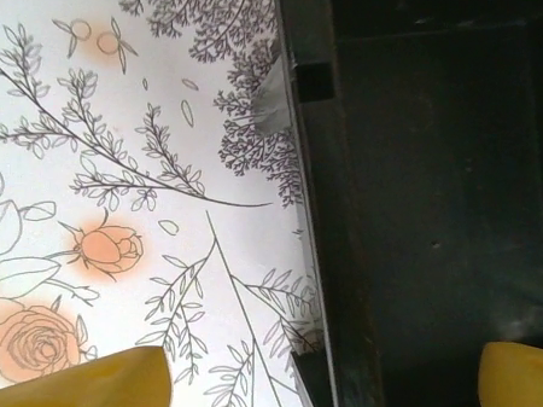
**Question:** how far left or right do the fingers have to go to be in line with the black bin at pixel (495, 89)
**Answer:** Something like 6.6cm right.

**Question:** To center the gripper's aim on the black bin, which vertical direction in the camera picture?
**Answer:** Up, in the image.

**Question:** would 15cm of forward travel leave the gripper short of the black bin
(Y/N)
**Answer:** N

